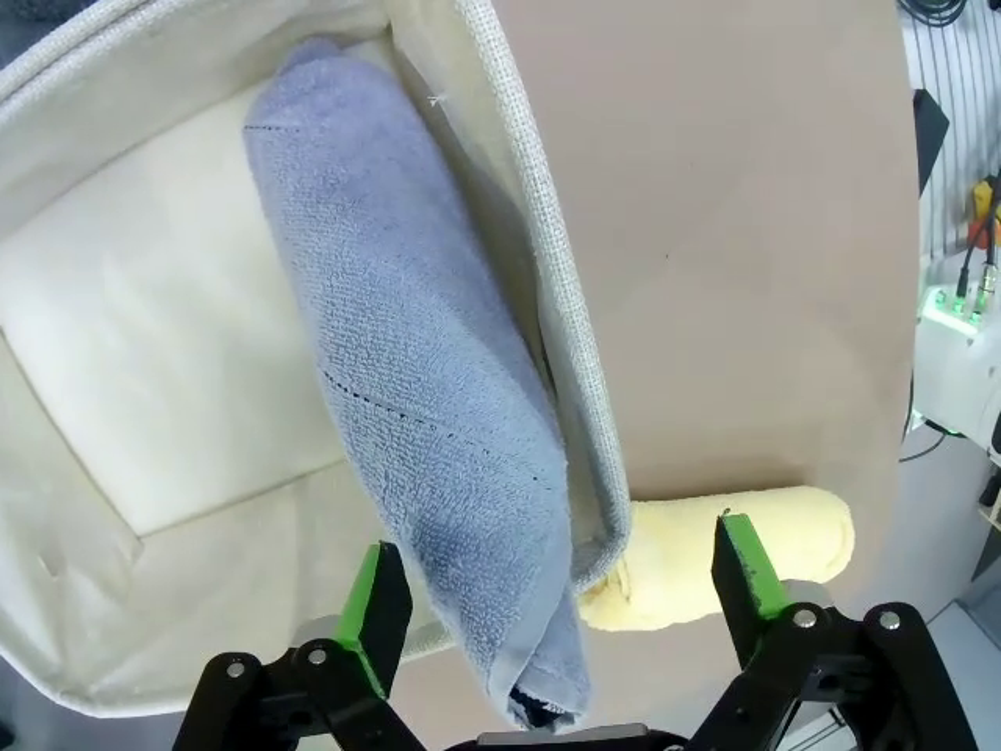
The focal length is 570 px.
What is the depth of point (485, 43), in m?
0.111
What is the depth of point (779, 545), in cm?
33.9
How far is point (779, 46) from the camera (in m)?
0.254
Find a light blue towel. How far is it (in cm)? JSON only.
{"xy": [415, 377], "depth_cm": 16.3}
